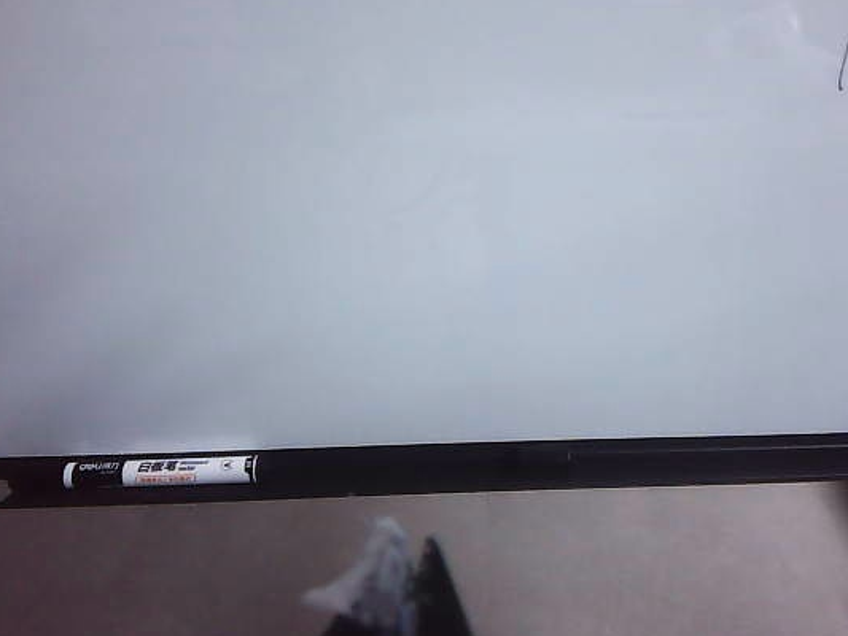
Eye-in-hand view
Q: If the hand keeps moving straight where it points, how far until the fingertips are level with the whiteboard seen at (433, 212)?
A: 28.9 centimeters forward.
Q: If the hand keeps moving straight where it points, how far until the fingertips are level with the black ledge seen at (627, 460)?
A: 28.2 centimeters forward.
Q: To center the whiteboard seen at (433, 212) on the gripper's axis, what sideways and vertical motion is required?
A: 1.8 centimeters left and 7.7 centimeters down.
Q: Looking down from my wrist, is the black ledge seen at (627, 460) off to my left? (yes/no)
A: no
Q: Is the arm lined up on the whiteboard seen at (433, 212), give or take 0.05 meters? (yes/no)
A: no
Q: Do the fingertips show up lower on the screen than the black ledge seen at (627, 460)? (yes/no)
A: Yes.
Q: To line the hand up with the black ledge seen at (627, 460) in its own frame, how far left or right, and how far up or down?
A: 10.1 centimeters right and 24.6 centimeters down.
